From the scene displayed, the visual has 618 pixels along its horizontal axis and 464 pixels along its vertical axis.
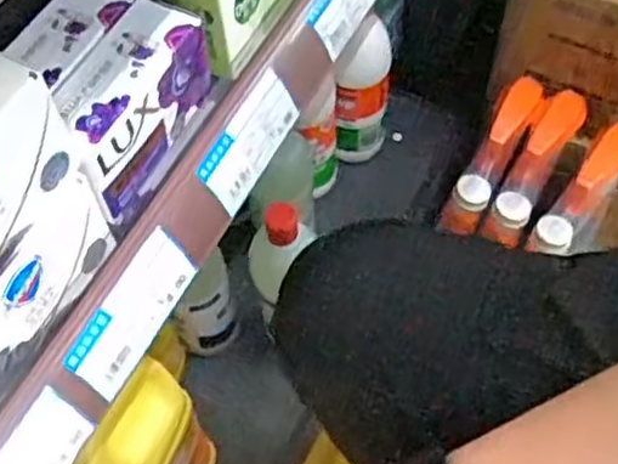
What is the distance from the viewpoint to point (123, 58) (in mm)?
354

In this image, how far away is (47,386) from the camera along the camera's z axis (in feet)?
1.175

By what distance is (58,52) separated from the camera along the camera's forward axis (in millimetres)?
356

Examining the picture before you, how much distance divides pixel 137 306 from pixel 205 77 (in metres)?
0.118

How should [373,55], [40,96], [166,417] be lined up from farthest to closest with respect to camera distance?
[373,55] > [166,417] > [40,96]

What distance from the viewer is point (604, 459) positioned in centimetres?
34.8

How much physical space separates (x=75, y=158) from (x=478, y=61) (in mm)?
685

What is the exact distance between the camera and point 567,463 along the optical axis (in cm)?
35.1

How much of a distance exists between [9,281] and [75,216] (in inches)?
1.61

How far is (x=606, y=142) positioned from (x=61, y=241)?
56.4 centimetres

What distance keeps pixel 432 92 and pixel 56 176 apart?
0.694 metres

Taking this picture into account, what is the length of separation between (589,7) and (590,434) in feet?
1.606

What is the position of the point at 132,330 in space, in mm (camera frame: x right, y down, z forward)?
(-85, 48, 392)

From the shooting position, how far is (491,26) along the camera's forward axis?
896mm

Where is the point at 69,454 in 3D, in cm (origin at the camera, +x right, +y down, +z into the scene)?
(-11.0, 10.2, 37.3)

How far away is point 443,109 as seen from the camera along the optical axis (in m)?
0.954

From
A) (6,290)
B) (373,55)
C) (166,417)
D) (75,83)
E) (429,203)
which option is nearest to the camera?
(6,290)

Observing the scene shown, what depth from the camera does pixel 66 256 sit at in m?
0.344

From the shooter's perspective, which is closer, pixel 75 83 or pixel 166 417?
pixel 75 83

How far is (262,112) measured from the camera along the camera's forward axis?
1.457 ft

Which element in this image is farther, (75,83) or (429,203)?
(429,203)

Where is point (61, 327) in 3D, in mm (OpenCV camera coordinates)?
(-111, 43, 361)

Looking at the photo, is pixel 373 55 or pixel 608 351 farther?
pixel 373 55
